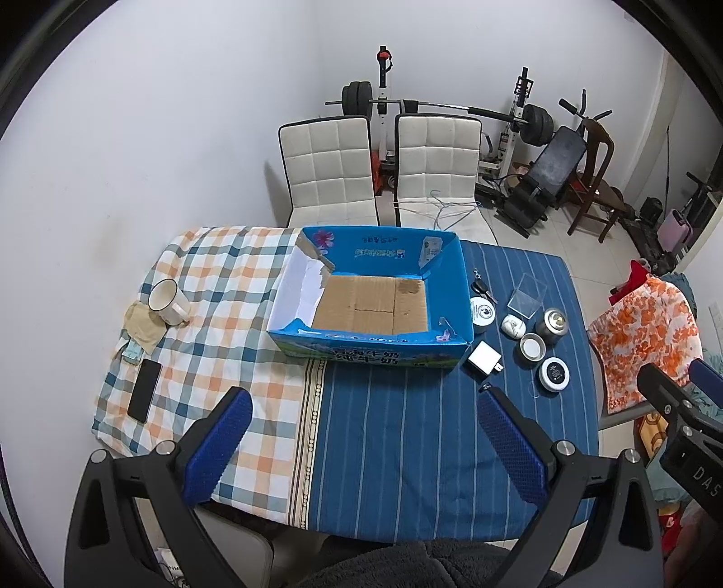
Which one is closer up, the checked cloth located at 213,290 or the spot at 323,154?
The checked cloth located at 213,290.
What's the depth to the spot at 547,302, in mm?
562 mm.
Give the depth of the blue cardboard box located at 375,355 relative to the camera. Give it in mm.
467 mm.
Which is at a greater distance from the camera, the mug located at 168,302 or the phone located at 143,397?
The mug.
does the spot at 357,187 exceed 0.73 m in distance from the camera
Yep.
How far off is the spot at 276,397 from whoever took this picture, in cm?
48.6 cm.
